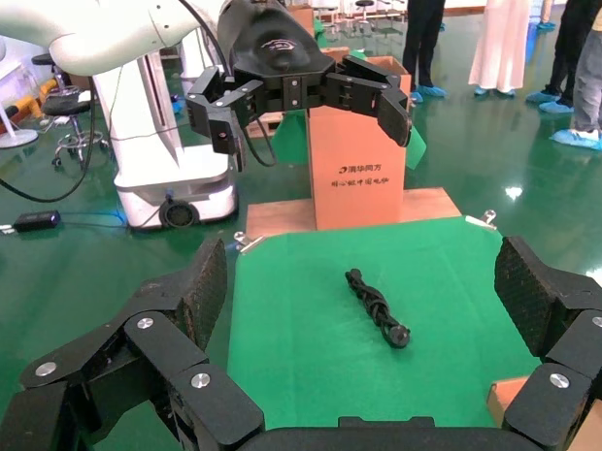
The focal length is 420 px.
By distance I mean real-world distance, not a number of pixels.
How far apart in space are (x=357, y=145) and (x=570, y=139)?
195.4cm

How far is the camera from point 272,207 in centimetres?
233.0

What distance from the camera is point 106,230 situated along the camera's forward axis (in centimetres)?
241.2

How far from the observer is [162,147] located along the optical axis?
2.17 m

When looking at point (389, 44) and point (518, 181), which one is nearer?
point (518, 181)

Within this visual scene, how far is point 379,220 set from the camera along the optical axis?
6.477ft

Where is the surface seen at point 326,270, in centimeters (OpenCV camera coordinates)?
(5.4, 9.0, 85.7)

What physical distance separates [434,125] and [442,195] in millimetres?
1152

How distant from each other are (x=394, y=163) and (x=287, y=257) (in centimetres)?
104.8

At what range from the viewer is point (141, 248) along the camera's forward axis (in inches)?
87.91

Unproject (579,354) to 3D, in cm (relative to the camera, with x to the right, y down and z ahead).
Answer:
(5.8, 2.7, 8.3)

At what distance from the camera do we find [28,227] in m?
2.47

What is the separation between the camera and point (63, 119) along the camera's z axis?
3.91m

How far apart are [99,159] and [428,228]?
2.91m

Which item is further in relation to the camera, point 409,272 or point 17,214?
point 17,214

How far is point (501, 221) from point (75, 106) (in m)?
3.07

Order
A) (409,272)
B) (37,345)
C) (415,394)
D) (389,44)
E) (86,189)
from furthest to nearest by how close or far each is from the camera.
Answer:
(389,44)
(86,189)
(37,345)
(409,272)
(415,394)

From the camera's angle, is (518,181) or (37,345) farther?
(518,181)

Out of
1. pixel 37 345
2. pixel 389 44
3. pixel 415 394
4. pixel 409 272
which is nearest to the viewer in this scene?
pixel 415 394

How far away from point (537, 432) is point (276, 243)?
34.94 inches

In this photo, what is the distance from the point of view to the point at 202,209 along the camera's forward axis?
2.31m

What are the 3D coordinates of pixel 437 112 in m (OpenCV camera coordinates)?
(1.141, -0.941, 3.457)

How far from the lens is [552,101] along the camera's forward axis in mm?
3395
